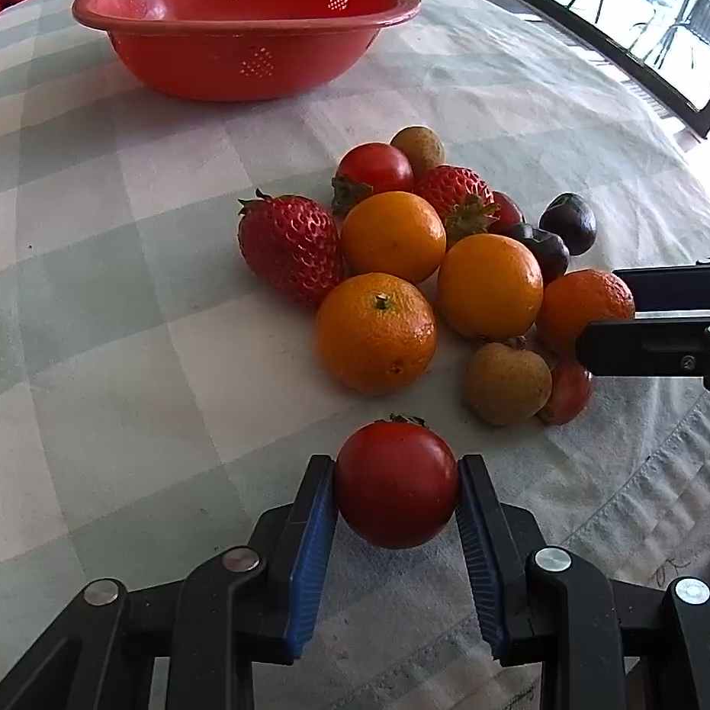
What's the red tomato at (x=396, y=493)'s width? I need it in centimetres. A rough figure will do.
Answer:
3cm.
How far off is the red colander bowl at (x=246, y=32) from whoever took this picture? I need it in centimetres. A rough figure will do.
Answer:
15cm.
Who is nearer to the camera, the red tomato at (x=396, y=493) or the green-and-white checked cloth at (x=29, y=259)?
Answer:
The red tomato.
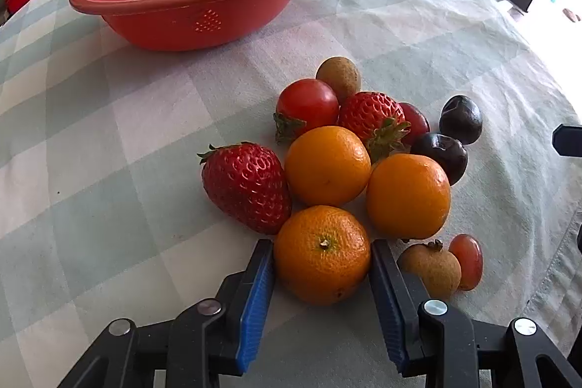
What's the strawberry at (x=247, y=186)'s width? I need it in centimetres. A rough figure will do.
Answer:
3cm.
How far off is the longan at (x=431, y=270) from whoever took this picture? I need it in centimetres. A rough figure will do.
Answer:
11cm.
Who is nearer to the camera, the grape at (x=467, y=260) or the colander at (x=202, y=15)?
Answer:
The grape.
